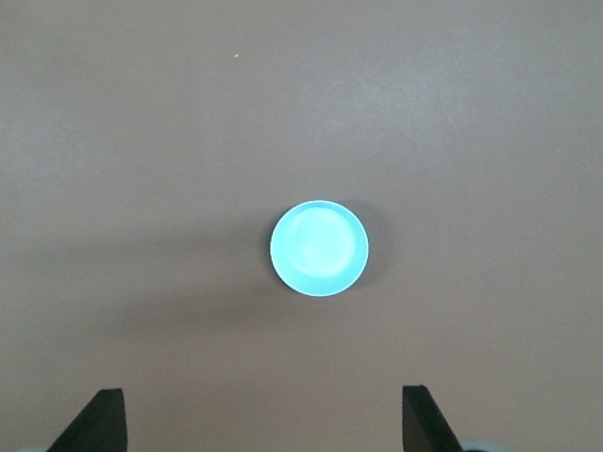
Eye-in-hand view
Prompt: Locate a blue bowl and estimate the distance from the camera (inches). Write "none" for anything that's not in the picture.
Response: <319, 247>, 24 inches

